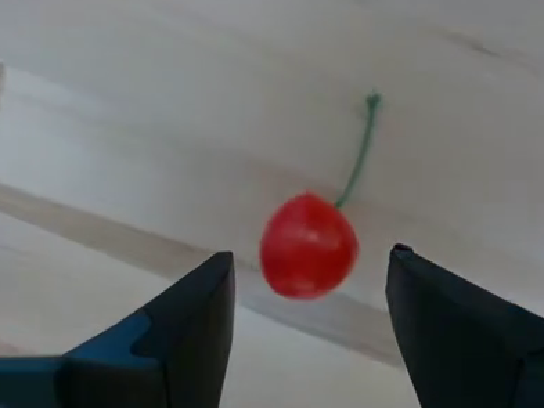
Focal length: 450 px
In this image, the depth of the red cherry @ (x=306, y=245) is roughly 10.7 cm.
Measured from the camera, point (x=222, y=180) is 12.7 cm away.
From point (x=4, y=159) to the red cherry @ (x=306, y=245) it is 9.7 cm.
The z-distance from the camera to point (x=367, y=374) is 13.3 cm.
